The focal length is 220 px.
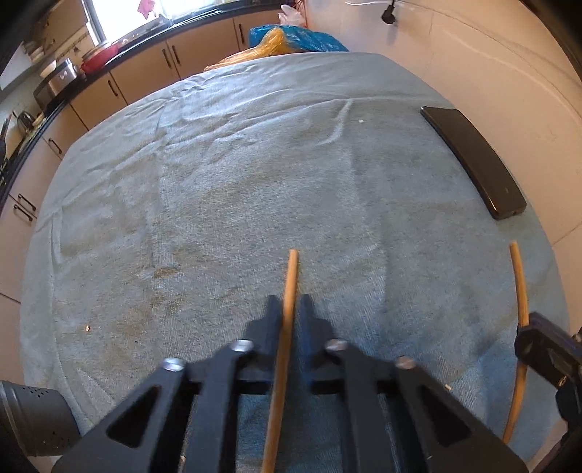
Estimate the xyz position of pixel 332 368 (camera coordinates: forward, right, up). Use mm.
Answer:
(71, 16, -45)

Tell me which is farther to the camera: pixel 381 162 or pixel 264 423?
pixel 381 162

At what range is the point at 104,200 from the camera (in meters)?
0.177

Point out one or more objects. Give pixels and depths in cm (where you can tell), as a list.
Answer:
- dark perforated utensil holder (29, 418)
- blue-grey table cloth (218, 163): 17.8 cm

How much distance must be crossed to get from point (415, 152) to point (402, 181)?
0.153 ft

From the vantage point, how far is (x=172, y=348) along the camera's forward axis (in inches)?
4.60

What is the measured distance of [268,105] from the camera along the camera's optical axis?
21.4cm

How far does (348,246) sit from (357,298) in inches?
1.34

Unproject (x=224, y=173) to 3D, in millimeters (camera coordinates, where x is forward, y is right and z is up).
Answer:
(172, -53, 58)

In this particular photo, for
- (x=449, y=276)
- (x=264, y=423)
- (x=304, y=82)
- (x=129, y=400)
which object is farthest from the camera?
(x=304, y=82)

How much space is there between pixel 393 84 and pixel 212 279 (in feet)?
1.108

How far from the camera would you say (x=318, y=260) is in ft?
0.450

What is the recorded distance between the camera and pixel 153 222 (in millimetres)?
158

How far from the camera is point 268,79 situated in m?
0.247

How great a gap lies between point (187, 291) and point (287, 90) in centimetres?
24.9

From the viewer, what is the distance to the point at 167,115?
0.231m

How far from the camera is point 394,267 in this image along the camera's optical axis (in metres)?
0.132

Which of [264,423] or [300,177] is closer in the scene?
[264,423]
